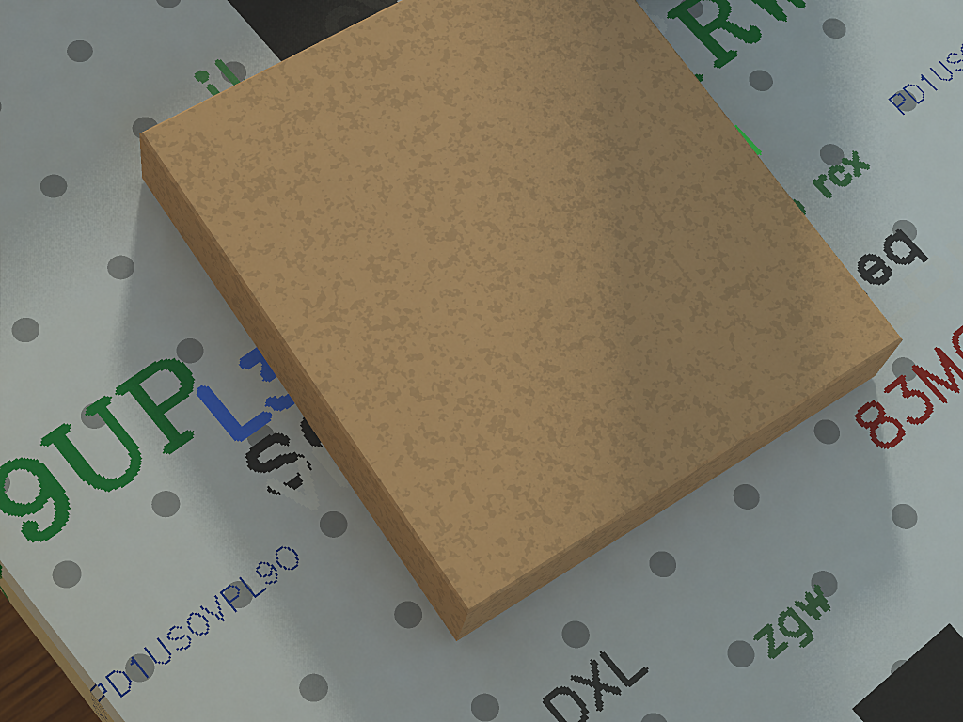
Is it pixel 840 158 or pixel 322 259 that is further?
pixel 840 158

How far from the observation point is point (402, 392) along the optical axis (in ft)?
1.85

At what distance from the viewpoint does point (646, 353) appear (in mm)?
577

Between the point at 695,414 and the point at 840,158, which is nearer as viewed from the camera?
the point at 695,414

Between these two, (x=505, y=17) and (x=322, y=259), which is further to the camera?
(x=505, y=17)

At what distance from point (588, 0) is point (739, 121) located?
64 millimetres

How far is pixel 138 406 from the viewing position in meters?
0.58

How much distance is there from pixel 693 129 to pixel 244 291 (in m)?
0.14

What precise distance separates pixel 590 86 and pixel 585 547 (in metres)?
0.14

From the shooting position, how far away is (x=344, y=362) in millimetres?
565

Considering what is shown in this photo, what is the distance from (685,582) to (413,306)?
0.11 m

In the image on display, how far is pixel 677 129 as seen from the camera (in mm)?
608

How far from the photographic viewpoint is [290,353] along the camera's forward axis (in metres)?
0.56

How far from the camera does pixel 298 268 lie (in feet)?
1.89

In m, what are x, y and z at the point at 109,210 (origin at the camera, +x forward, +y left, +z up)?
(0.606, 0.111, 0.045)

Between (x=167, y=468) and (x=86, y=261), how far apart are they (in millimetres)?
69

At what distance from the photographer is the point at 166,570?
1.854ft

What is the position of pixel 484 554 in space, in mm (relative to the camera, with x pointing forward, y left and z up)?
(548, -1, -52)

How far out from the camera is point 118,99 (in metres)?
0.62

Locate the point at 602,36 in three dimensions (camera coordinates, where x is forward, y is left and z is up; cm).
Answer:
(61.8, -3.7, 9.9)

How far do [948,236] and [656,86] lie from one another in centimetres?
10.6
